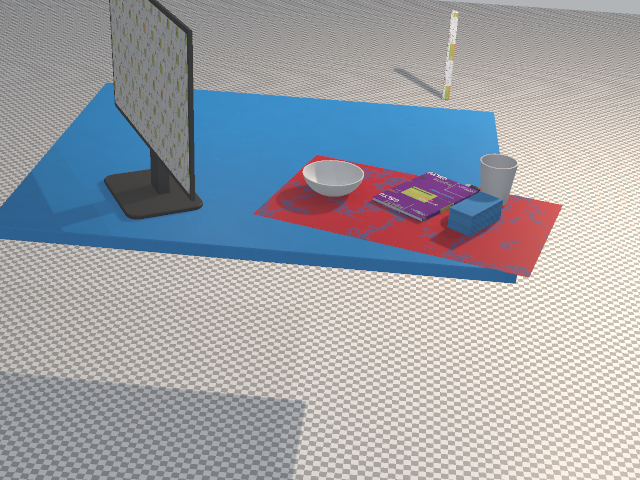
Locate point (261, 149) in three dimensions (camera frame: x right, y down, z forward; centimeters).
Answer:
(-14.3, -22.1, 248.6)

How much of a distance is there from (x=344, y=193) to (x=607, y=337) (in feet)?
4.08

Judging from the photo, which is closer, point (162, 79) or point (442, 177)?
point (162, 79)

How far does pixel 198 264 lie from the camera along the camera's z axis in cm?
337.2

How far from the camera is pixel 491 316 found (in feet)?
10.39

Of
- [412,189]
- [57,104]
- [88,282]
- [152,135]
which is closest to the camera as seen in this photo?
[152,135]

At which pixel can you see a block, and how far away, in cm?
[475,213], 212.0 cm

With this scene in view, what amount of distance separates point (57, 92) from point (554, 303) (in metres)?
2.61

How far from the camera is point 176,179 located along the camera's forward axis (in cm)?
204.0

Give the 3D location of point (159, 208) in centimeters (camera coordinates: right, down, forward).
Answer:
(-34.1, -6.7, 215.9)

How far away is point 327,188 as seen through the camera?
2.22 meters

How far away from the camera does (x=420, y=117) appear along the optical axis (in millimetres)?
2724

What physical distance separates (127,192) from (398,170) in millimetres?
639

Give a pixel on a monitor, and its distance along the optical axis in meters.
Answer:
(154, 107), 2.095 meters

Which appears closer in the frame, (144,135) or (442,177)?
(144,135)

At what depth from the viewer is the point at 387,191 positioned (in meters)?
2.28

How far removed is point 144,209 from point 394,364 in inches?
41.35

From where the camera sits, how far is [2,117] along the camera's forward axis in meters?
4.42

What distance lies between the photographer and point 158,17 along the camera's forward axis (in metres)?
1.96
